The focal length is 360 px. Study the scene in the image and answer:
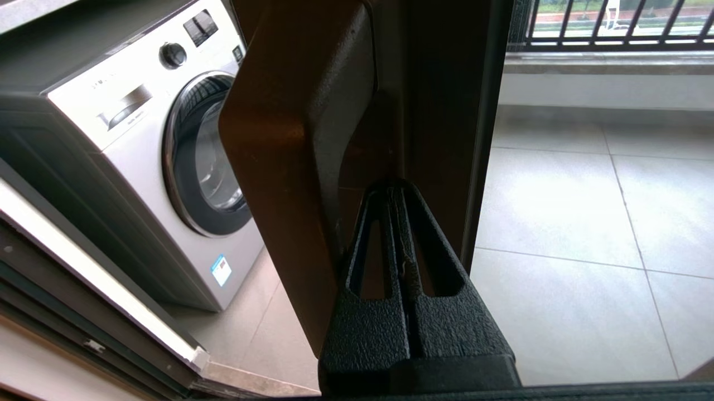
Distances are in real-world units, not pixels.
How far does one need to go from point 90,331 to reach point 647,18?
1983mm

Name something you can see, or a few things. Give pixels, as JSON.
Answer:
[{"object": "door stile", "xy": [440, 112]}, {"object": "brown handle", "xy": [295, 140]}]

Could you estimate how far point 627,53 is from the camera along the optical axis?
1398 mm

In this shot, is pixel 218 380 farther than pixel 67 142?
Yes

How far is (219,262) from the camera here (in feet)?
3.694

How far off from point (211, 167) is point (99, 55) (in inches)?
14.53

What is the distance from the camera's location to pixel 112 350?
31.49 inches

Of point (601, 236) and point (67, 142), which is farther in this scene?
point (601, 236)

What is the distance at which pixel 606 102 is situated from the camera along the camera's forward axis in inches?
56.08

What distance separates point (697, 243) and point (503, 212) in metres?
0.568

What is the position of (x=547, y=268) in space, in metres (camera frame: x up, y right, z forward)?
(-0.210, 0.597, 1.130)

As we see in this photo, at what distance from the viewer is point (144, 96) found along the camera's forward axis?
31.89 inches

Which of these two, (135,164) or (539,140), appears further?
(539,140)

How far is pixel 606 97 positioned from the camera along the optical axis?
1.416m

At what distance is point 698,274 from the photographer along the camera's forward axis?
104.0 centimetres

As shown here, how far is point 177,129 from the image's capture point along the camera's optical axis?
2.889 ft

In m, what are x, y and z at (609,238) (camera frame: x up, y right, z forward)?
(-0.119, 0.816, 1.155)

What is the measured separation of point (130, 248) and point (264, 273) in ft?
1.468
